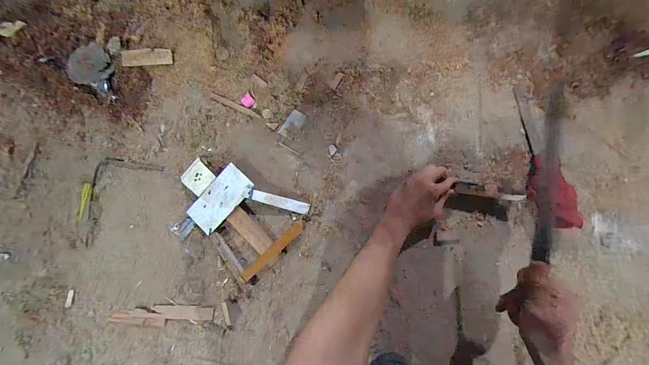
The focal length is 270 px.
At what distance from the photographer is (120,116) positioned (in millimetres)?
510

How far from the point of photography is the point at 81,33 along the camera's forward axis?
51.7 cm

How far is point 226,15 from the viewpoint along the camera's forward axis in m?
0.518

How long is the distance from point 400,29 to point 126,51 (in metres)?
0.524

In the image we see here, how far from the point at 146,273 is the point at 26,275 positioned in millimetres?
212

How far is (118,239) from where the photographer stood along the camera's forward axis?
515 millimetres

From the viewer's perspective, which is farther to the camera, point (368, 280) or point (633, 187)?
point (633, 187)

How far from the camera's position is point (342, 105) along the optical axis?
52.6 cm

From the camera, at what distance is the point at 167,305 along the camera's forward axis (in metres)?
0.503

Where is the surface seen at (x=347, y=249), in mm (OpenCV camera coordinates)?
(42, 125, 507)

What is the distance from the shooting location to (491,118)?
0.526 metres

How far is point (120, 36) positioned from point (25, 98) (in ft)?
0.687

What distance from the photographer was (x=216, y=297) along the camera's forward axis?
509 millimetres

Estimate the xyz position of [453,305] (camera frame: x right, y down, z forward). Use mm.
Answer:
(238, 226, 504)

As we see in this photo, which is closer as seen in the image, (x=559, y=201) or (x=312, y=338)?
(x=312, y=338)

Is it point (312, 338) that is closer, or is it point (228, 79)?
point (312, 338)

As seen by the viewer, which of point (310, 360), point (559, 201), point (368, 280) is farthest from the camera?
point (559, 201)

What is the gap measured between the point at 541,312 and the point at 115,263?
0.684 meters

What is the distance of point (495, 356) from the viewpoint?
0.494 metres

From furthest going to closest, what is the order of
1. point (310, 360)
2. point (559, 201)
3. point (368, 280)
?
point (559, 201) > point (368, 280) > point (310, 360)

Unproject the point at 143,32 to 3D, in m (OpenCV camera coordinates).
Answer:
(-0.348, -0.289, 0.526)

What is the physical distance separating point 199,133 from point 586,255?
76.4cm

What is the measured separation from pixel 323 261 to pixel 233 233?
174 mm
